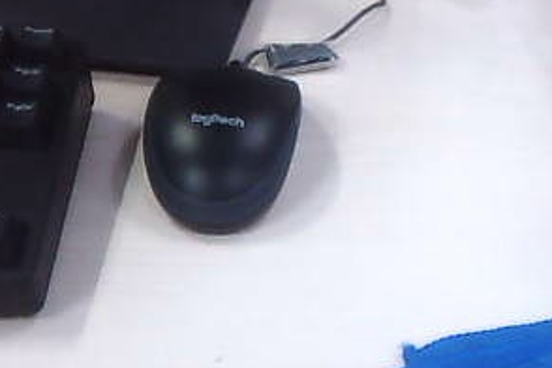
Question: depth of the black mouse located at (222, 128)
I need it in meters. Round it.
Answer: 0.32 meters.

Question: Jaw opening for the black mouse located at (222, 128)? I need it in meters. Round it.
Answer: 0.06 meters.

